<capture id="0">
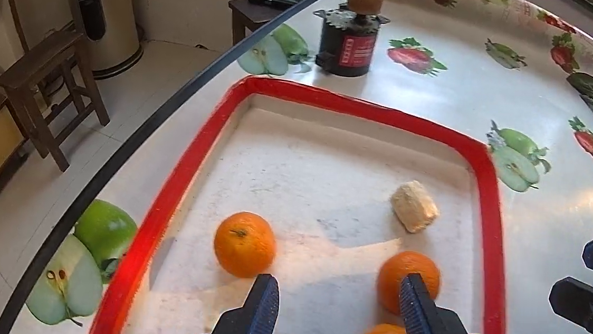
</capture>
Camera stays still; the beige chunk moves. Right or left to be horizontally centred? Left.
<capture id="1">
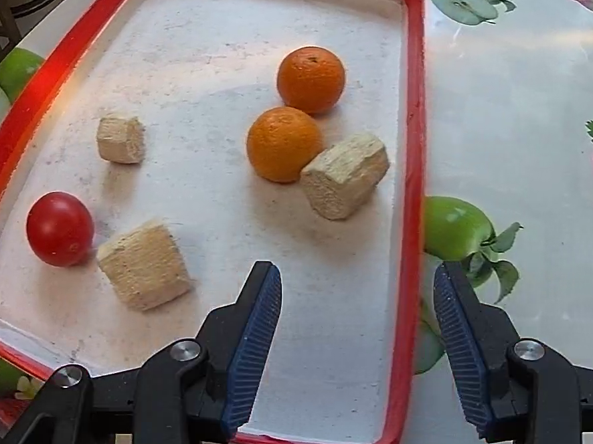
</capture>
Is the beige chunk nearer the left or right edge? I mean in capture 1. Left.
